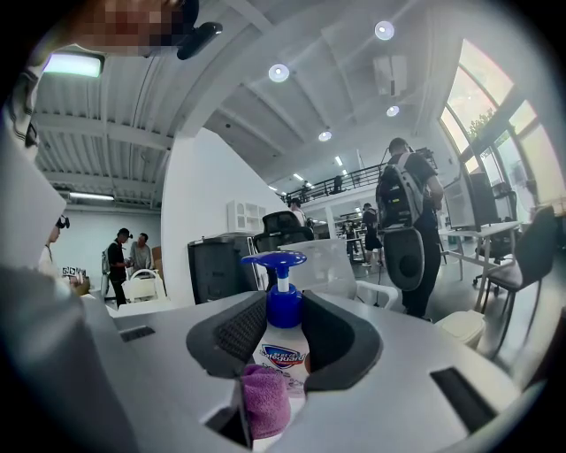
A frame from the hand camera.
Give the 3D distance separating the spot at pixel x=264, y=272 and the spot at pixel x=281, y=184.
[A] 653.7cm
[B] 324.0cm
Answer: A
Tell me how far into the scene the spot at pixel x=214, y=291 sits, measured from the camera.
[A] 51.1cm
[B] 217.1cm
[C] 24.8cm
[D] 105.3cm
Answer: D
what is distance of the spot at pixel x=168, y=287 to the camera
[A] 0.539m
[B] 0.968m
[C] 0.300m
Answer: B
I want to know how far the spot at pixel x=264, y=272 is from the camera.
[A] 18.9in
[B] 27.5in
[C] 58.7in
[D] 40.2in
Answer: C
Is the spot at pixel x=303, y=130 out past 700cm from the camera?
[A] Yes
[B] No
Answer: B
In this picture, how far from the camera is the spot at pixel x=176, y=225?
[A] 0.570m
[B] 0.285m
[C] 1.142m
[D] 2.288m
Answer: C
